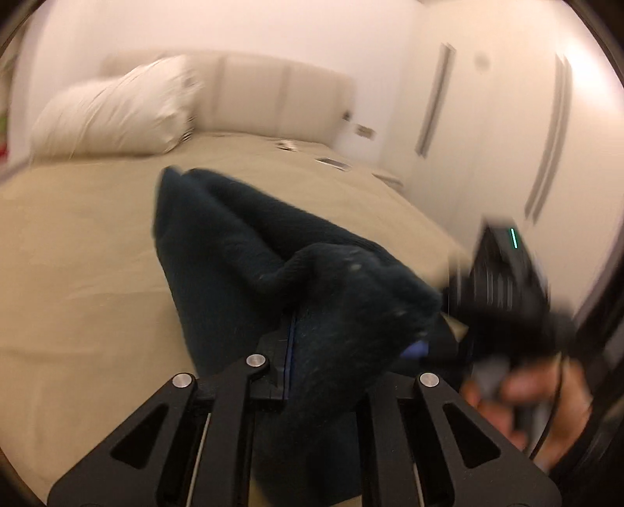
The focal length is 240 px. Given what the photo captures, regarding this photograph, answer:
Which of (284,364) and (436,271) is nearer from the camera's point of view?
(284,364)

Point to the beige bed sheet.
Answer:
(78, 254)

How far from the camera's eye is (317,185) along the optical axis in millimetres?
830

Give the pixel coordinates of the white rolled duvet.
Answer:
(113, 113)

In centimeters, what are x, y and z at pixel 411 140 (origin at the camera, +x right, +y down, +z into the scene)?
(88.4, -94.3, 174.5)

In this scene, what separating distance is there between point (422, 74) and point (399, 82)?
26.2 centimetres

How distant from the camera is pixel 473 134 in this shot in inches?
46.52

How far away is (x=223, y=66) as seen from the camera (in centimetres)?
115.8

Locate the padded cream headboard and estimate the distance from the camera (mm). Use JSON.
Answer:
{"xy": [273, 101], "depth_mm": 1401}

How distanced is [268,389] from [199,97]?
168.3 centimetres

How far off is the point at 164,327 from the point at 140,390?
3.55 inches

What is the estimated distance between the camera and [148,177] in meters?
0.613

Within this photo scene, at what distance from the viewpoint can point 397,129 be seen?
1880 millimetres

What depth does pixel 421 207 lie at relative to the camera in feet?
5.580

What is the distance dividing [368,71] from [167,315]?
2.199m

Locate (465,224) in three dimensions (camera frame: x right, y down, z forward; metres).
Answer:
(1.040, -0.182, 1.332)

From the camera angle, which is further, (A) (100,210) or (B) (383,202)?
(B) (383,202)

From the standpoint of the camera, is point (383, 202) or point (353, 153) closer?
point (383, 202)

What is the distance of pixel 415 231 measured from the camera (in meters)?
0.693

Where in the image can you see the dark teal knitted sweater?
[242,250]

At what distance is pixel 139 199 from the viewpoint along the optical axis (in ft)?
1.604
